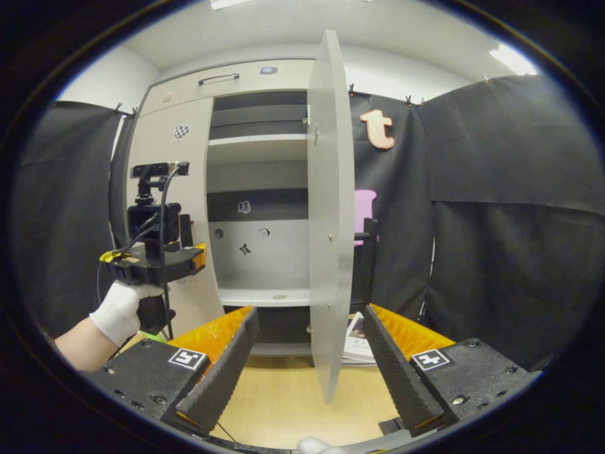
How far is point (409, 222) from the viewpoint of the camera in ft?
1.508

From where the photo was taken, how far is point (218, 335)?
9.0cm

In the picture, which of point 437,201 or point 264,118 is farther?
point 437,201

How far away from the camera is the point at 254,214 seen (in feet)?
1.036

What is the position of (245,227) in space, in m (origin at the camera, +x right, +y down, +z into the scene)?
(-0.093, 0.000, 0.317)

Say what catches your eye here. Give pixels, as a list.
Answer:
- wooden floor (283,403)
- shoe cabinet (232,79)

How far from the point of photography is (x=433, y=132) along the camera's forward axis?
1.228 ft

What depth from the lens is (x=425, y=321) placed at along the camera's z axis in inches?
21.55

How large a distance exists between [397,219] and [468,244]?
0.204 m

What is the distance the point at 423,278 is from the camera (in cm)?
49.9

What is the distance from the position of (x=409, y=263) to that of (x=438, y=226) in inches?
5.51

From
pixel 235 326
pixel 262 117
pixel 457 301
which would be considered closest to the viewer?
pixel 235 326

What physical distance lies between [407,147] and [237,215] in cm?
43.2

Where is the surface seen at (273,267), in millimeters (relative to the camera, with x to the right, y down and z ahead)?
(-50, 76, 330)

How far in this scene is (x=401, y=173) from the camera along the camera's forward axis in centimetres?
43.1

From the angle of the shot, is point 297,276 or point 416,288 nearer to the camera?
point 297,276

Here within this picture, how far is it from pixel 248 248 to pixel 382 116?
0.458 metres

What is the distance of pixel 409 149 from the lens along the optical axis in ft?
1.372
